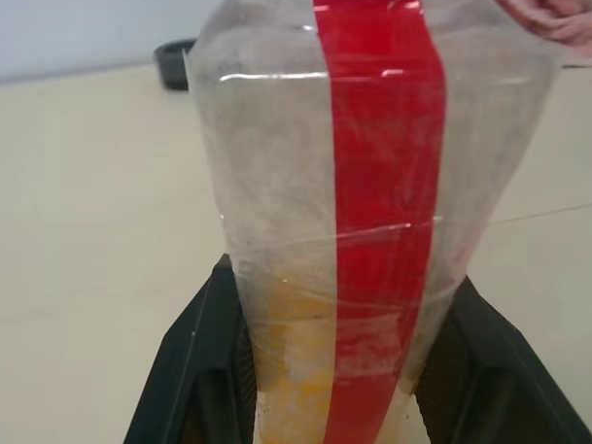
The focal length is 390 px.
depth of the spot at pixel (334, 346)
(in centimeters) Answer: 6.2 cm or so.
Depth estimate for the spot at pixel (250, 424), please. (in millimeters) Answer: About 67 mm from the camera.
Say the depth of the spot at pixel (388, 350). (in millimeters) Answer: It's roughly 62 mm from the lens.
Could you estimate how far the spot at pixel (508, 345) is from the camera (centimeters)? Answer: That's 6.1 cm.
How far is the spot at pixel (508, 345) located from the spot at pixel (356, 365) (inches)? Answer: Best guess: 1.0 in.
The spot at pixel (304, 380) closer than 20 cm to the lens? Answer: Yes.
